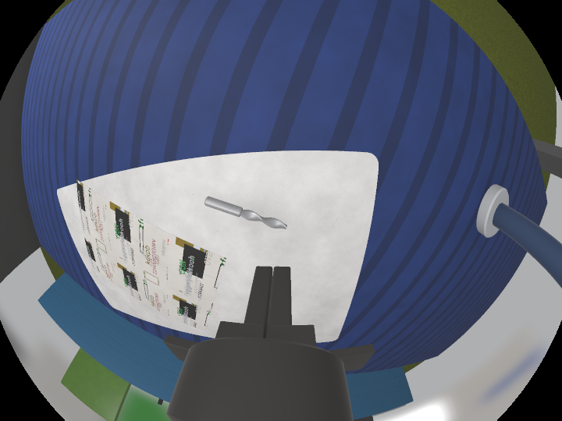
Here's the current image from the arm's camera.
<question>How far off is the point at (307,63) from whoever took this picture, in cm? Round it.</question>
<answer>13</answer>
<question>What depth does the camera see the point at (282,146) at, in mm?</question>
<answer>163</answer>
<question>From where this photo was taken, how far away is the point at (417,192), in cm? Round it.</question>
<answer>17</answer>
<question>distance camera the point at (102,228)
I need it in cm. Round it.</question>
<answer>21</answer>
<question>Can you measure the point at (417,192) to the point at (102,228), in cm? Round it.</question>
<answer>45</answer>
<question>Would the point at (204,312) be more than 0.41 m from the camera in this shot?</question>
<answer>no</answer>
